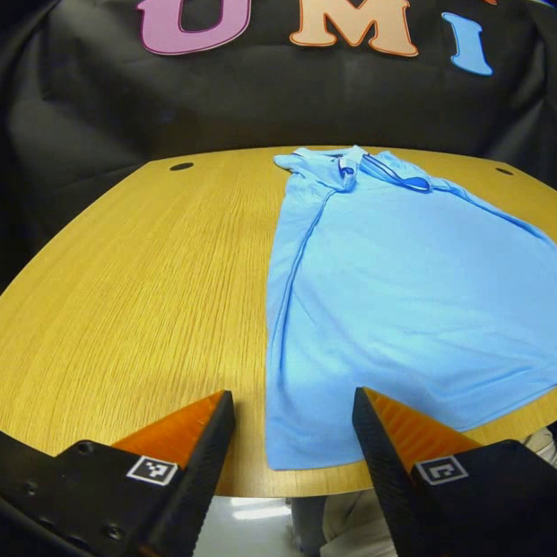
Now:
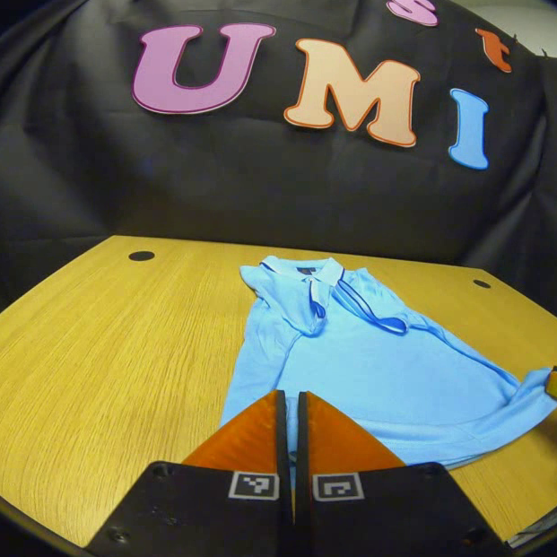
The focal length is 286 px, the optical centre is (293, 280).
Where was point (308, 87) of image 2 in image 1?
[306, 16]
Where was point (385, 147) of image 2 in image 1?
[390, 57]
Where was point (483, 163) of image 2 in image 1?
[487, 70]
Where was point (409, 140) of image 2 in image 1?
[411, 51]
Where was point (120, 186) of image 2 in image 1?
[150, 119]
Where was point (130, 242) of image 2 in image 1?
[164, 163]
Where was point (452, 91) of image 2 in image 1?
[443, 15]
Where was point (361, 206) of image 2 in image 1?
[378, 107]
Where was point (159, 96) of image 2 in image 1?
[169, 43]
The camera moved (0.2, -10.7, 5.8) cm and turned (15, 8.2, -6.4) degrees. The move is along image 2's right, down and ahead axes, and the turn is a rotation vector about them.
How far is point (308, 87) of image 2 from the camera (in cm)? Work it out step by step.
In image 1: (306, 16)
Lens distortion: too large to triangulate
Depth by eye ≈ 50.2 cm
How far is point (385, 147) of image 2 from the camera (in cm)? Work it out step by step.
In image 1: (390, 57)
Lens distortion: too large to triangulate
Depth by eye ≈ 60.0 cm
